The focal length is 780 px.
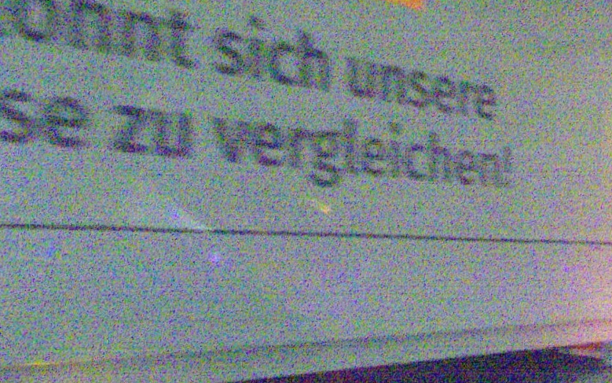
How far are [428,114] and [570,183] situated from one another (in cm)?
65

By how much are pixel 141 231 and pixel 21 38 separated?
1.40 ft

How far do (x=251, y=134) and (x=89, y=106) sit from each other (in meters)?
0.57

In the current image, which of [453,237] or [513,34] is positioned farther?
[513,34]

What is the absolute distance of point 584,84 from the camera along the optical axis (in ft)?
8.53

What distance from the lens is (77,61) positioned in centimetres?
163

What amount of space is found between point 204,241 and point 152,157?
201 millimetres

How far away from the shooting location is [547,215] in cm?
247

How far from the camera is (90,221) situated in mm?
1659

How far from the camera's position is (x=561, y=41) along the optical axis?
2545 millimetres

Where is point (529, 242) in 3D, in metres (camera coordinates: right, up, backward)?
(0.72, -0.16, -2.43)

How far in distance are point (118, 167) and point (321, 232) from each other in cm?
50

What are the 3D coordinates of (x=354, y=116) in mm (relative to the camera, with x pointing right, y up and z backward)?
(128, 179, -1994)

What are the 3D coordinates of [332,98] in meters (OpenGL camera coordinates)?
(0.07, 0.22, -1.95)

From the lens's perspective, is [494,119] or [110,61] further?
[494,119]

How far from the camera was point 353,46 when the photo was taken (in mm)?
2050

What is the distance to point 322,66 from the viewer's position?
1.96 m

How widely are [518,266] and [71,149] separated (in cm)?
137

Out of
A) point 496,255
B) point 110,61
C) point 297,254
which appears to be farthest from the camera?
point 496,255

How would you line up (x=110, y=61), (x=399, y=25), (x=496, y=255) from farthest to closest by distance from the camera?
(x=496, y=255) → (x=399, y=25) → (x=110, y=61)

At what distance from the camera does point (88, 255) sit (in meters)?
1.56

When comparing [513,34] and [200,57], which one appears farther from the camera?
[513,34]

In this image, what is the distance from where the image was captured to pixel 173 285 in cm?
165
